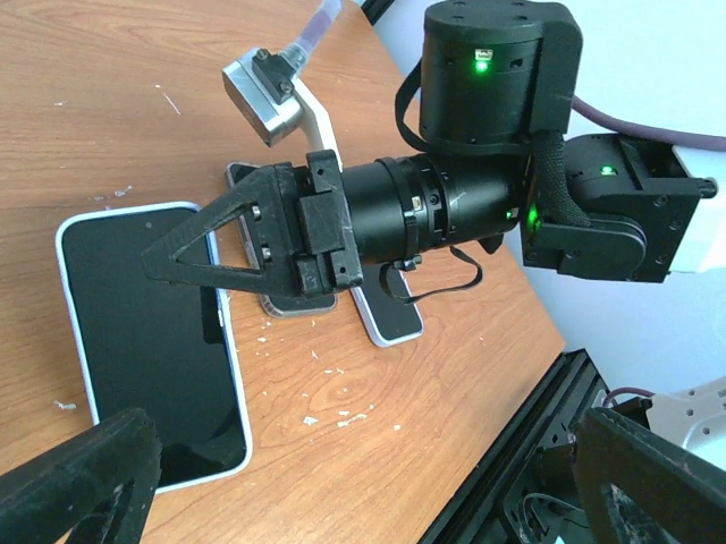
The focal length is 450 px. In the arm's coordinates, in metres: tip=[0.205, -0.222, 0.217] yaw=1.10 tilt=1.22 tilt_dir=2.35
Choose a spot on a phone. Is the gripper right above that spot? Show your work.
Phone: pixel (154, 340)
Where the gripper would land: (96, 538)
Error right in the picture ≈ -0.016 m, after correcting for the viewing angle (in raw pixels, the point is right of the landing spot)
Error up in the picture ≈ 0.082 m
Picture right, in the arm's axes = (cos(yaw), sin(yaw)) = (cos(1.10), sin(1.10)) = (0.454, 0.891)
Picture up, in the arm's axes = (-sin(yaw), cos(yaw)) = (-0.891, 0.454)
Move = error right × picture right + error up × picture up = -0.016 × (0.454, 0.891) + 0.082 × (-0.891, 0.454) = (-0.080, 0.023) m
Target = tip + move = (0.205, -0.222) + (-0.080, 0.023) = (0.125, -0.199) m
Length of the move = √((-0.080)² + 0.023²) = 0.083 m
Lined up (within 0.02 m)? 0.083 ≥ 0.02, so no
